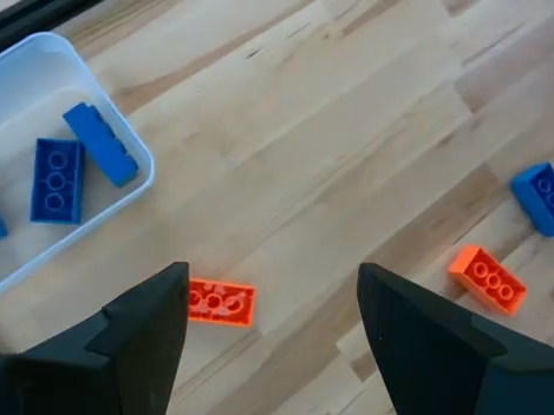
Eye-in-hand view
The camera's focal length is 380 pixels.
(1) Looking down the gripper's axis, how far ahead of the tips is the blue brick at pixel (58, 166)? Answer in centimetres.
Solution: 19.0
(2) left shift needed to align gripper with the blue brick at pixel (58, 166)? Yes or no?
Solution: yes
(3) how much do we shift the wrist sideways to center the fingers on the red-orange block at pixel (475, 270)
Answer in centimetres. Positive means left.
Solution: -19.4
(4) How far is it, along the gripper's heading, from the fingertips to the red-orange block at pixel (475, 270)? Answer in centimetres.
Solution: 20.7
